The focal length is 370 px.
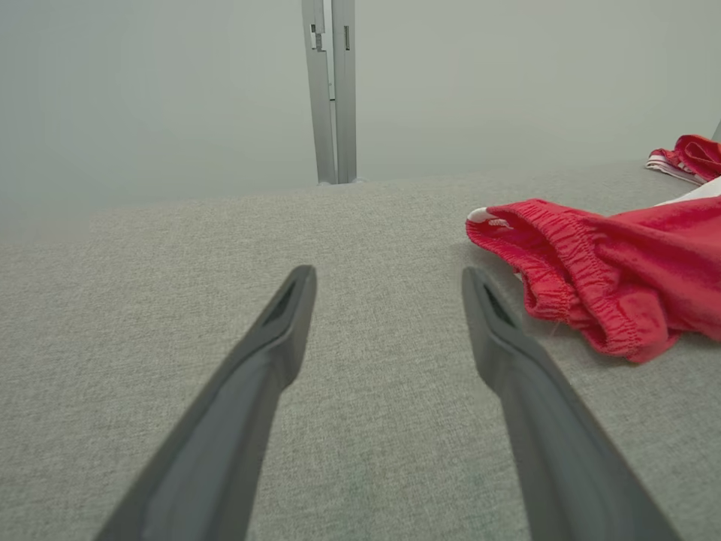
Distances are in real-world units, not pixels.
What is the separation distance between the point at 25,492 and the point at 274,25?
62.1cm

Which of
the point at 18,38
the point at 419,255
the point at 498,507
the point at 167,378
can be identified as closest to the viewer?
the point at 498,507

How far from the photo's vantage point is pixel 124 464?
16.1cm

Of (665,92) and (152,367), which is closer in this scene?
(152,367)

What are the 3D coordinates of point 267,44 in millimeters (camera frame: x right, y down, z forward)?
(-147, -358, 568)

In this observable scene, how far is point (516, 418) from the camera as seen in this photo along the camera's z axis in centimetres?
7.3

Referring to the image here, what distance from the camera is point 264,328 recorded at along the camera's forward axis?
8.3 cm

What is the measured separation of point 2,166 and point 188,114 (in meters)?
0.311

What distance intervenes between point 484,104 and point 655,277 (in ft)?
2.010

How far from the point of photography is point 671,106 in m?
0.782

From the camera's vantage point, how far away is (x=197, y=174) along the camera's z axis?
66.4cm

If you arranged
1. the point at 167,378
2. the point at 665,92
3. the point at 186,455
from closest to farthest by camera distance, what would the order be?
the point at 186,455 → the point at 167,378 → the point at 665,92

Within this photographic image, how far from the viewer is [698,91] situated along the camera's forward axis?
0.772 metres

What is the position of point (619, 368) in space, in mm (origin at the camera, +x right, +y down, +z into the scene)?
(141, 54, 192)

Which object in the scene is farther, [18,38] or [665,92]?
[665,92]

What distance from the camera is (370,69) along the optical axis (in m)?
0.619

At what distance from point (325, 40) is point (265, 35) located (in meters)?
0.094

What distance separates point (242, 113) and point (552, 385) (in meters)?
0.666

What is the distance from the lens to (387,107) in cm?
66.4

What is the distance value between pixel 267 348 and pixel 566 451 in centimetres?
5.8

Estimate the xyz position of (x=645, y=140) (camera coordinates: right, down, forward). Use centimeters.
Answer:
(68.5, -31.1, 82.3)

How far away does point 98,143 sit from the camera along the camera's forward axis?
599 millimetres
